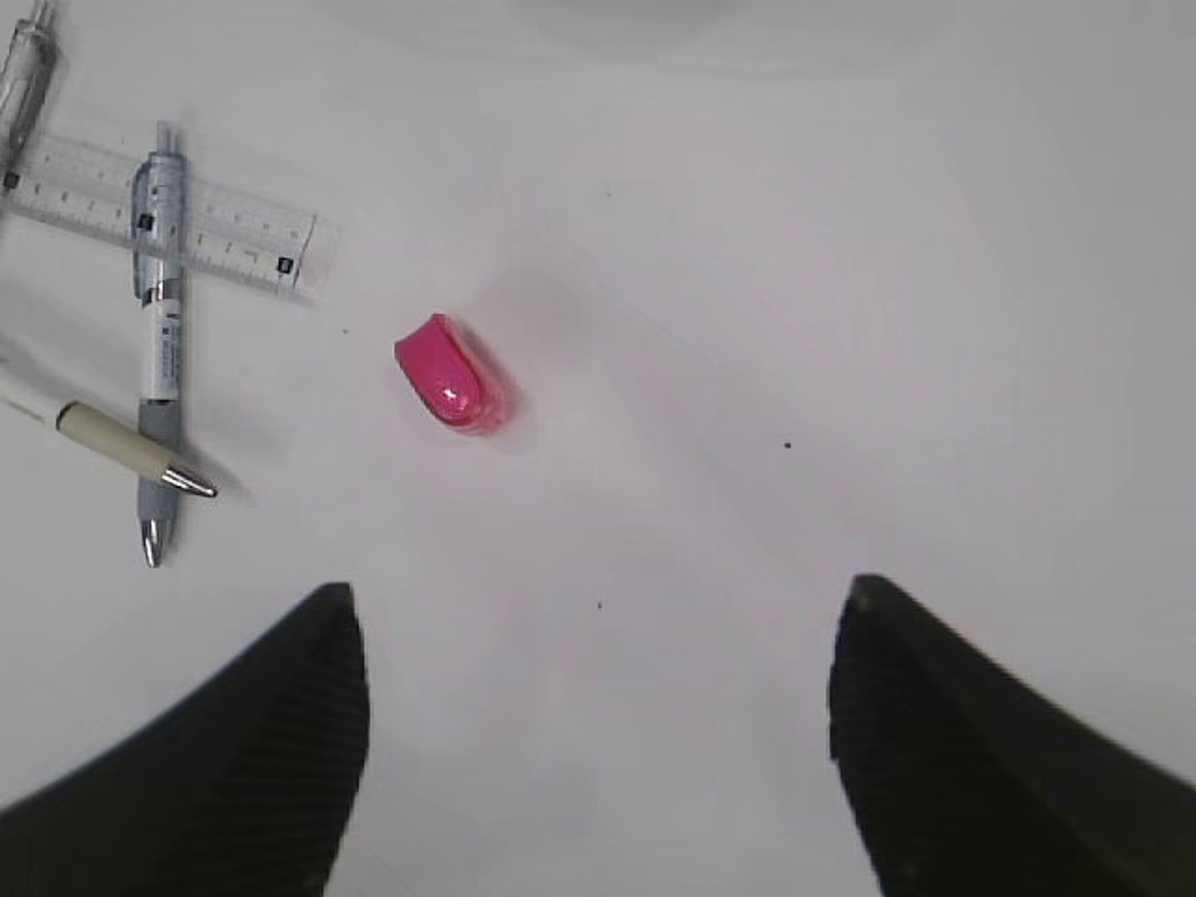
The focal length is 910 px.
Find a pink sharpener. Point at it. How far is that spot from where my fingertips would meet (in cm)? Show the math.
Where the fingertips would meet: pixel (592, 606), depth ≈ 12.1 cm
Pink sharpener: pixel (451, 372), depth ≈ 27.2 cm
Forward = object depth − fingertip depth = 27.2 − 12.1 = 15.1 cm
Right of the fingertips ≈ -4.3 cm
Down from the fingertips ≈ -3.8 cm
Distance = √(forward² + right² + down²) = √(15.1² + (-4.3)² + (-3.8)²) = 16.2 cm
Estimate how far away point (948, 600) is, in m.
0.292
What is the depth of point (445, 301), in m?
0.309
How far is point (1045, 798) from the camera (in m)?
0.071
